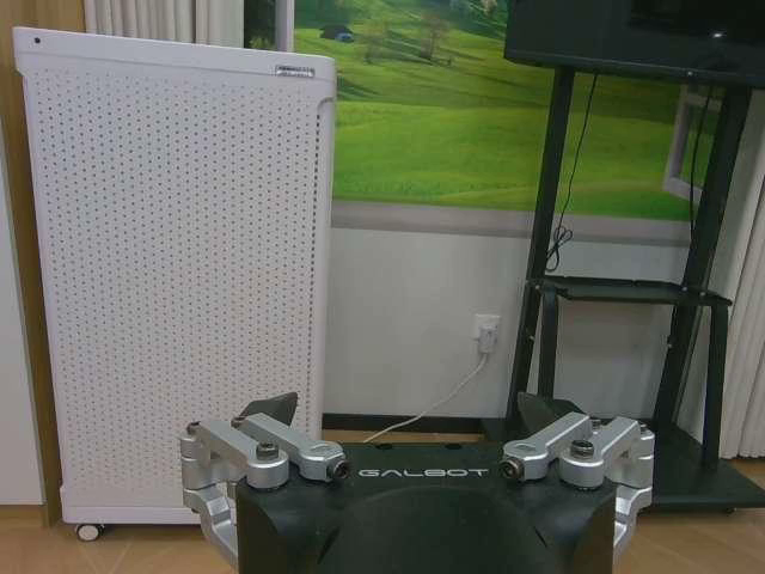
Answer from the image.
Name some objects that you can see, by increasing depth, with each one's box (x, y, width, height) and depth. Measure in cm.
1. white perforated panel cabinet: [14, 29, 321, 494], 88.6 cm
2. black television: [506, 0, 259, 87], 114.8 cm
3. black TV stand: [484, 67, 281, 442], 133.1 cm
4. green landscape mural: [295, 0, 393, 220], 137.7 cm
5. white power plug: [473, 315, 28, 39], 153.8 cm
6. white wall socket: [472, 315, 29, 25], 154.5 cm

